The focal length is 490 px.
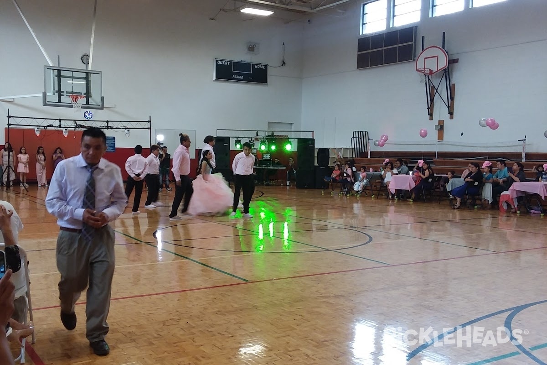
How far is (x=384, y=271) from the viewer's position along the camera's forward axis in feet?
17.8

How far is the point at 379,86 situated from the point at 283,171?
5.71m

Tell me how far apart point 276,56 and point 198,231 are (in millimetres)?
16024

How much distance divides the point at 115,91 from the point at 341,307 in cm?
1692

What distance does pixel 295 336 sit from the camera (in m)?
3.48

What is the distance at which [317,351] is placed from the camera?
10.5 ft

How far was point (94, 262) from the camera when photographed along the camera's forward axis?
3258 millimetres

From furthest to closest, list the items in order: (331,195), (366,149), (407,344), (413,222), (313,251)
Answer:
(366,149), (331,195), (413,222), (313,251), (407,344)

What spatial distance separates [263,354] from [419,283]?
2362 mm

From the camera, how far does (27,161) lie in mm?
16922

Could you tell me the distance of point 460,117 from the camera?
16.4 metres

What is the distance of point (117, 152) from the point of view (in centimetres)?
1909

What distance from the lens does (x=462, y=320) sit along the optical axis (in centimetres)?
382

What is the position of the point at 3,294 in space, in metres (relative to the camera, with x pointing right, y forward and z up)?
(-0.80, 1.46, -0.33)

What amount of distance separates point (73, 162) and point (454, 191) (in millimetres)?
11272

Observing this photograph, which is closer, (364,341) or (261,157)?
(364,341)

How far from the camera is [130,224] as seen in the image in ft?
28.5

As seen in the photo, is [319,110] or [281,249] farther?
[319,110]

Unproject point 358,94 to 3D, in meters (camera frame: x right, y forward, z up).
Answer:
(3.50, 20.16, 3.61)

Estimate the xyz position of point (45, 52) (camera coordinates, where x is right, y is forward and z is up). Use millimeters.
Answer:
(-8140, 17516, 4636)

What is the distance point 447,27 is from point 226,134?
32.4 ft

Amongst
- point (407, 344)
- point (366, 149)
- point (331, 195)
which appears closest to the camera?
point (407, 344)

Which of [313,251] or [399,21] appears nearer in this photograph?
[313,251]
